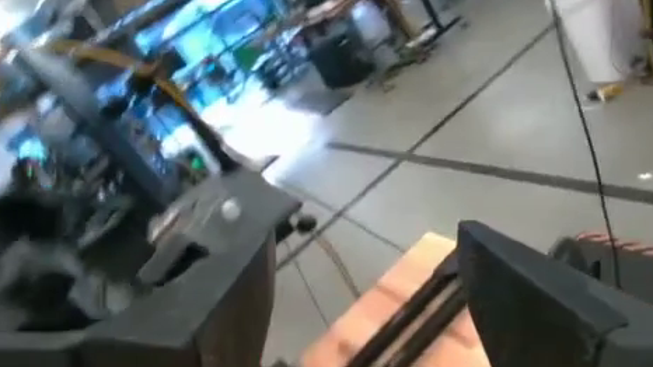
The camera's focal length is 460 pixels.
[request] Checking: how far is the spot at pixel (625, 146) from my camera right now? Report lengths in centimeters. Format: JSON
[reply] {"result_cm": 198.7}
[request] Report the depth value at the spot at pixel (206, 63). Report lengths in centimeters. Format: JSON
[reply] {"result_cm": 495.7}
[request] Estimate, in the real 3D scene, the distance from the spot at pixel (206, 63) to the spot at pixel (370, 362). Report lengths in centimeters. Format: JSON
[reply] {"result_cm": 478.8}
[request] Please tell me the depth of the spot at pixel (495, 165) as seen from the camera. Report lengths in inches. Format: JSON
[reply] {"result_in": 95.4}
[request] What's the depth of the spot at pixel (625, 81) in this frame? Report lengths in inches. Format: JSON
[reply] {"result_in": 91.9}
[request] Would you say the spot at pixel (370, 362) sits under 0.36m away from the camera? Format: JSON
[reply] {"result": false}
